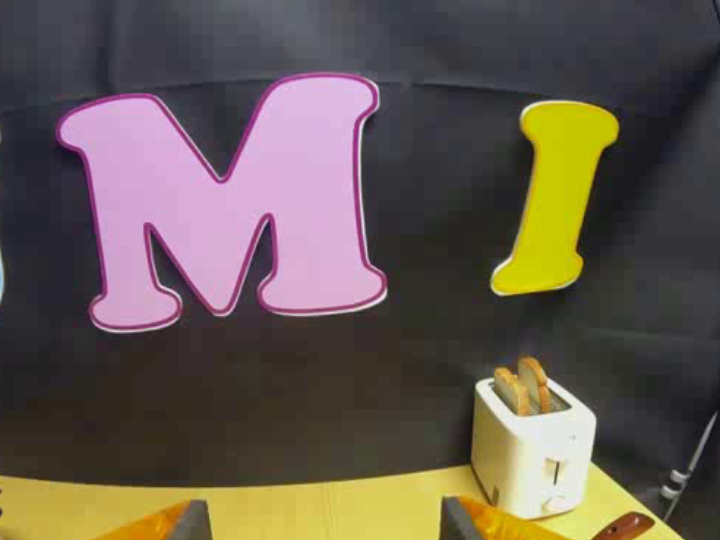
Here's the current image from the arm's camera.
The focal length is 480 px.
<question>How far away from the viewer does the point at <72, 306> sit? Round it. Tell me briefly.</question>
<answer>Roughly 19 inches.</answer>
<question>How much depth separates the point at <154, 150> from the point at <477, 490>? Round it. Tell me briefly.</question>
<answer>About 6 inches.</answer>
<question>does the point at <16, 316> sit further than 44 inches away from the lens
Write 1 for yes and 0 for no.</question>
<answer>0</answer>
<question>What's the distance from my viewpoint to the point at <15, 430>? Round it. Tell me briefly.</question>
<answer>Looks like 20 inches.</answer>
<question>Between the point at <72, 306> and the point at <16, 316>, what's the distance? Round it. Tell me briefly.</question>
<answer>They're about 3 inches apart.</answer>
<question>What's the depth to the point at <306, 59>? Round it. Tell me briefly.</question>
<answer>Estimated at 18 inches.</answer>
